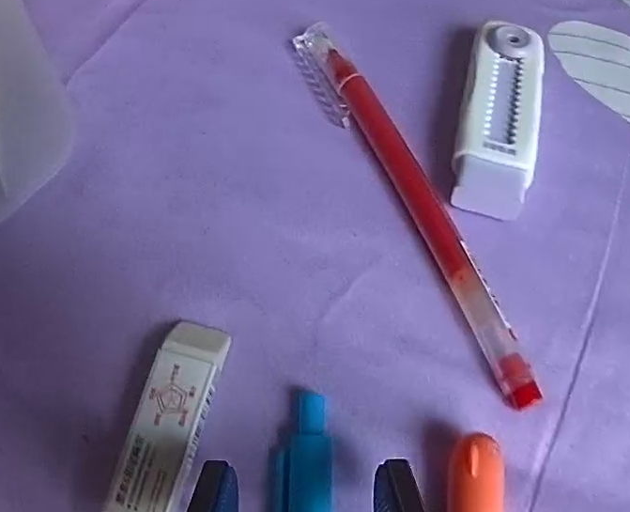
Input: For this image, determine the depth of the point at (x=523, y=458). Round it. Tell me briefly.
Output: It's roughly 13 cm from the lens.
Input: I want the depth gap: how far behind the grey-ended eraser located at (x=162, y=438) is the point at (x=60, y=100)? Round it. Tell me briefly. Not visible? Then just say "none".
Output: The point at (x=60, y=100) is farther by 5 cm.
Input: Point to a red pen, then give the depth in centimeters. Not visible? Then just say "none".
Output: (x=425, y=212), 16 cm
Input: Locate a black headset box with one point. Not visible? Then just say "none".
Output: none
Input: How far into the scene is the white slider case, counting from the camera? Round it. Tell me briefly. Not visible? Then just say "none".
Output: About 17 cm from the camera.
